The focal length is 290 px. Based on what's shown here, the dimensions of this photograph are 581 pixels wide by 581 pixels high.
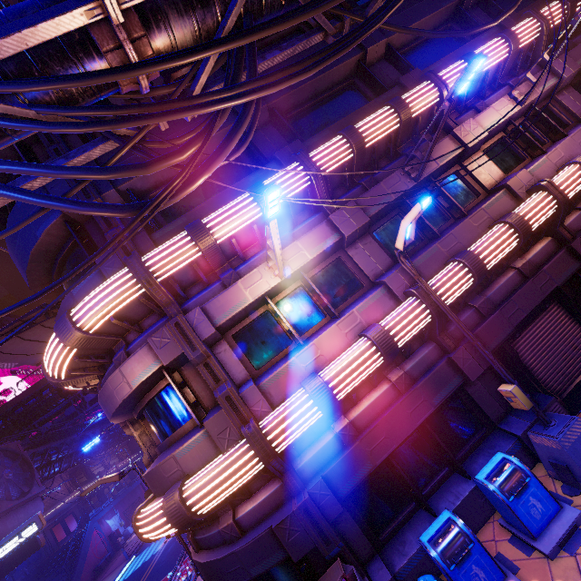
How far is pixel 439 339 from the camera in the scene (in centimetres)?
734

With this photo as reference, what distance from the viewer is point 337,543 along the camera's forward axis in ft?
18.7

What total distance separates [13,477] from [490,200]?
102ft

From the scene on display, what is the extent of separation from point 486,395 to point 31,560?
56.9 m

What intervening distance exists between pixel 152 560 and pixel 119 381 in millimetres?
23919

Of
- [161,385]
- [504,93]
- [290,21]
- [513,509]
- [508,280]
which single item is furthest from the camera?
[504,93]

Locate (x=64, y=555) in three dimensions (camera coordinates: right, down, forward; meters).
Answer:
(-24.46, 28.58, 31.38)

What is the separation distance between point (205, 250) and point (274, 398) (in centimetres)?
387

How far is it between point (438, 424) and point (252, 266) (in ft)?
20.7

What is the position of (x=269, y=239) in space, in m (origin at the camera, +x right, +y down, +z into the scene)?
(-0.46, -1.10, 6.26)

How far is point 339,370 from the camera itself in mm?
6430

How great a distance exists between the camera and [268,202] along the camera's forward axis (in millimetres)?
4605

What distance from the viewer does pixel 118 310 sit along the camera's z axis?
678 cm

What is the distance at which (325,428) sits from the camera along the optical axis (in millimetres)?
7023

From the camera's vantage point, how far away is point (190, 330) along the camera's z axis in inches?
259

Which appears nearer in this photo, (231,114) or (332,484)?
(332,484)

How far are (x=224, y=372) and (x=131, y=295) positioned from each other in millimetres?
2801

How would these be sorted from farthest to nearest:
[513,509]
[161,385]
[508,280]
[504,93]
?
1. [504,93]
2. [508,280]
3. [161,385]
4. [513,509]

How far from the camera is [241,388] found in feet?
22.3

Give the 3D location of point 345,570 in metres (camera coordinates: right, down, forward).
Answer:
(0.97, 4.94, 5.13)

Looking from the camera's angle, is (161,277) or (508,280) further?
(508,280)

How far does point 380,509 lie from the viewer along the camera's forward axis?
22.6 feet

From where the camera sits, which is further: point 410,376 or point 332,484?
point 410,376
